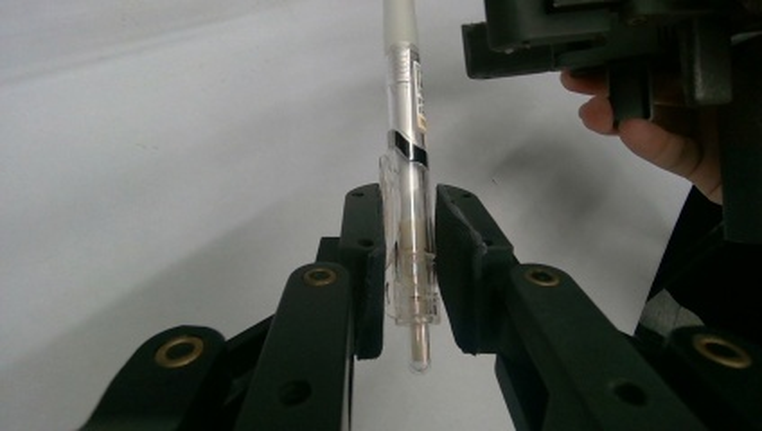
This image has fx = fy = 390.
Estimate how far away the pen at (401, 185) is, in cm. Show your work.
Real size ~ 1.3 cm
Opposite edges: (381, 187), (430, 184)
Size in the image = sqrt((430 - 381)**2 + (187 - 184)**2) = 49 px
Depth = focal length * real size / size in the image = 390 * 1.3 / 49 = 10.3 cm
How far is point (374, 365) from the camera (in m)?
0.153
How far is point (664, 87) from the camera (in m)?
0.182
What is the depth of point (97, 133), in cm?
14.1
